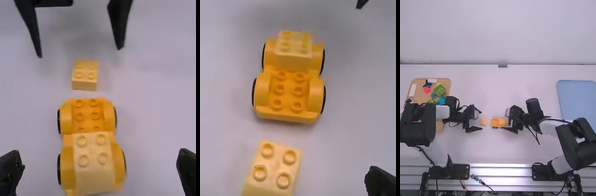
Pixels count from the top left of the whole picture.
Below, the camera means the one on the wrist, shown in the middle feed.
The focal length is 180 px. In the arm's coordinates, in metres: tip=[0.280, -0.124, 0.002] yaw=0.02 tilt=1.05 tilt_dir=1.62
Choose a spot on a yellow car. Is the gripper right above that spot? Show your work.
Yellow car: pixel (288, 108)
Going straight down, the gripper lands at: (278, 184)
Gap right in the image ≈ 0.008 m
Gap up in the image ≈ 0.059 m
Image right, in the arm's axes = (cos(yaw), sin(yaw)) = (cos(0.02), sin(0.02)) = (1.000, 0.020)
Image up, in the arm's axes = (-sin(yaw), cos(yaw)) = (-0.020, 1.000)
Move = gap right × image right + gap up × image up = 0.008 × (1.000, 0.020) + 0.059 × (-0.020, 1.000) = (0.007, 0.059) m
Target = tip + move = (0.280, -0.124) + (0.007, 0.059) = (0.287, -0.065) m
Length of the move = √(0.007² + 0.059²) = 0.059 m
Lined up (within 0.02 m)? 0.059 ≥ 0.02, so no
